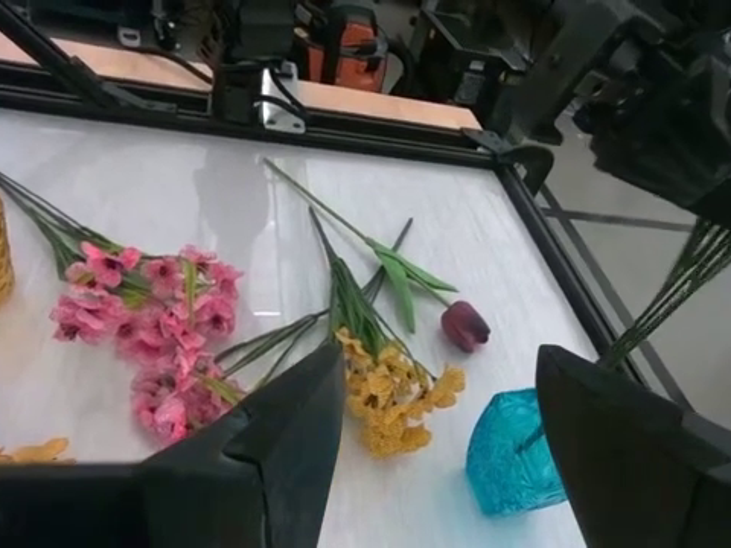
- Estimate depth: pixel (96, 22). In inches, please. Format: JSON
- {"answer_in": 94.6}
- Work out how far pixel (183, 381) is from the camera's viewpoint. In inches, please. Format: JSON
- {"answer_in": 12.5}
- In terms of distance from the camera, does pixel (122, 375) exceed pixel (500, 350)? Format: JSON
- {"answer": false}
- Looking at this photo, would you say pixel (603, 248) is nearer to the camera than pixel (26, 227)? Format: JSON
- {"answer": false}
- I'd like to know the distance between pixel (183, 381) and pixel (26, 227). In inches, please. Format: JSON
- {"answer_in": 9.1}
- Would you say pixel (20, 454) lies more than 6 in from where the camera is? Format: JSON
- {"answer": true}
